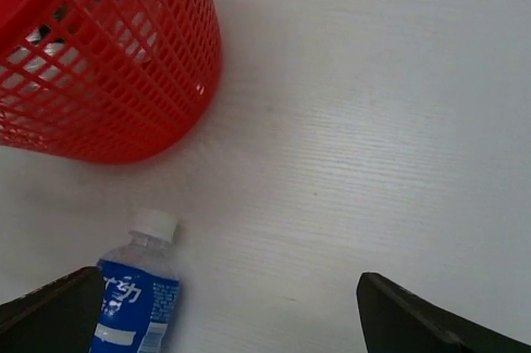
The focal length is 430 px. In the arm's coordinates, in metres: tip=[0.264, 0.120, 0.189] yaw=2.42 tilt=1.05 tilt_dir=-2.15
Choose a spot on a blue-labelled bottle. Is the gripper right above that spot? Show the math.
Blue-labelled bottle: at (141, 291)
Where the gripper would land: (293, 290)
Gap right in the picture: about -0.097 m
Gap up in the picture: about -0.002 m
Picture right, in the arm's axes = (cos(yaw), sin(yaw)) = (cos(2.42), sin(2.42)) = (-0.751, 0.661)
Picture up, in the arm's axes = (-sin(yaw), cos(yaw)) = (-0.661, -0.751)
Move = gap right * picture right + gap up * picture up = -0.097 * (-0.751, 0.661) + (-0.002) * (-0.661, -0.751) = (0.074, -0.063) m
Goal = tip + move = (0.264, 0.120) + (0.074, -0.063) = (0.338, 0.057) m
Distance to move = sqrt(0.074^2 + (-0.063)^2) = 0.097 m
Lined up (within 0.02 m)? 0.097 >= 0.02, so no
